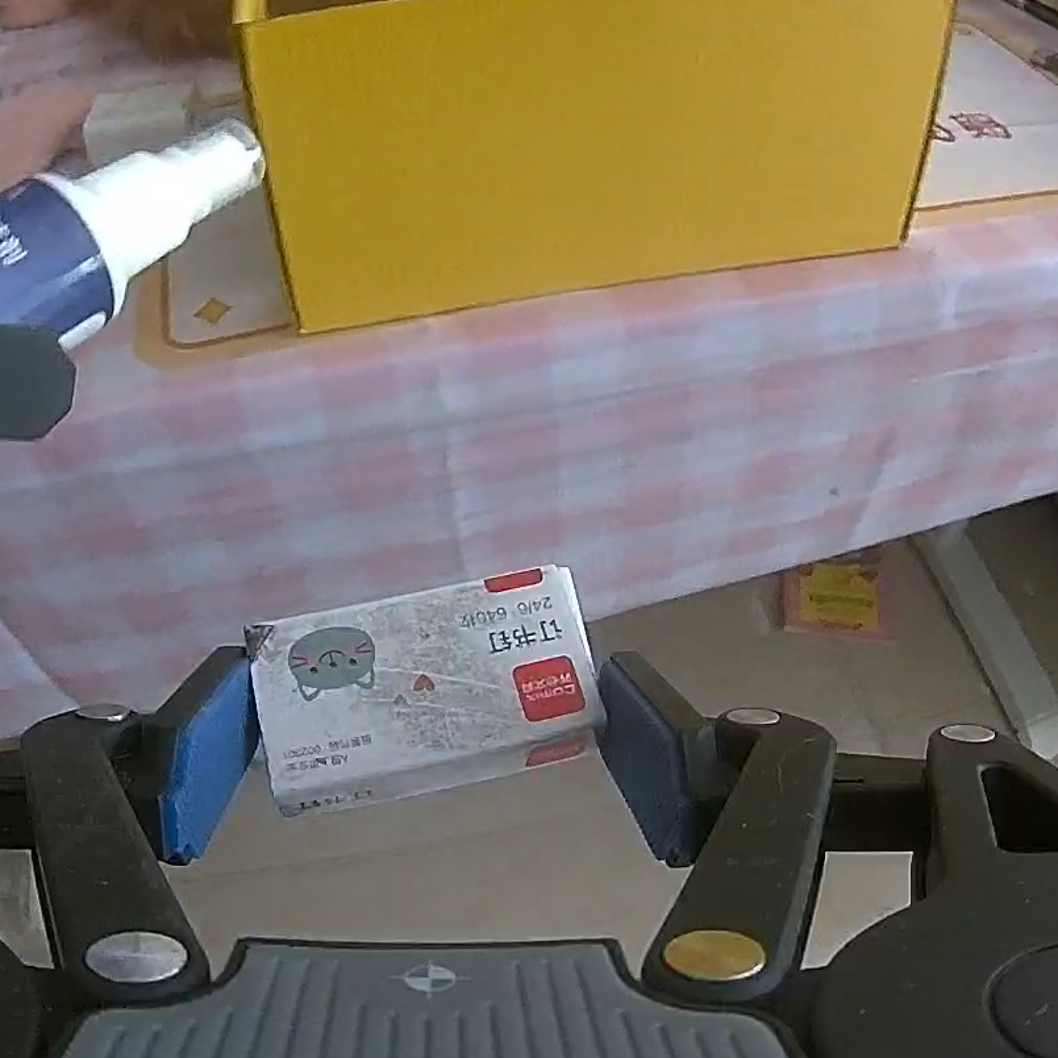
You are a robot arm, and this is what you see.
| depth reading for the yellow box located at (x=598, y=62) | 28.5 cm |
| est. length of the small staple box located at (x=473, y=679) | 4.8 cm |
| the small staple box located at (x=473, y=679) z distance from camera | 13.7 cm |
